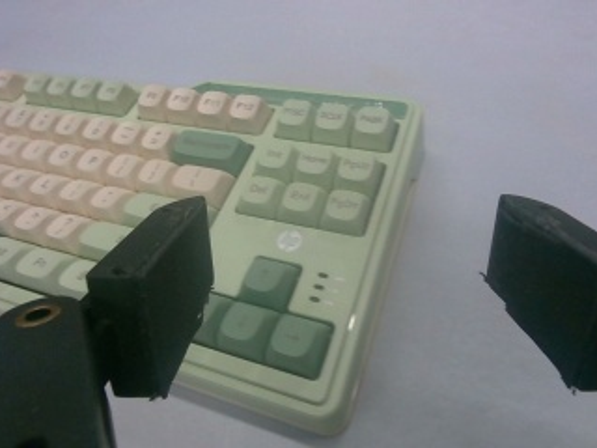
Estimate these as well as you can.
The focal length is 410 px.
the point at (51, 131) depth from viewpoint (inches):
9
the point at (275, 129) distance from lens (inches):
8
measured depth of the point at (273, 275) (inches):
6
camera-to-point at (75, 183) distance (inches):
8
